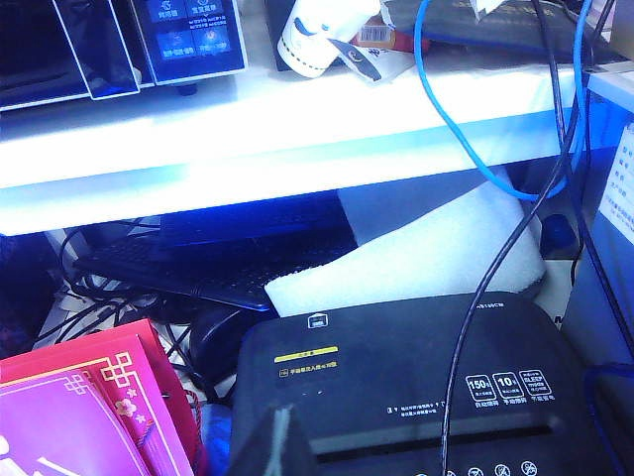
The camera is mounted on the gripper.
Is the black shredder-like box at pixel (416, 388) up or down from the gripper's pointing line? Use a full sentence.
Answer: For pointing at the black shredder-like box at pixel (416, 388), the required vertical shift in the gripper's own frame is down.
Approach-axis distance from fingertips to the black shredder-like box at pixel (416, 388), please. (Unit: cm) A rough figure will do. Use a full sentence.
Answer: To be level with the black shredder-like box at pixel (416, 388), the gripper must still advance 23 cm.
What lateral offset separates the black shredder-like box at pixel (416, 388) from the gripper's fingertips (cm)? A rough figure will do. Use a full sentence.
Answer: Centering the tool tip on the black shredder-like box at pixel (416, 388) calls for a sideways translation of 9 cm right.
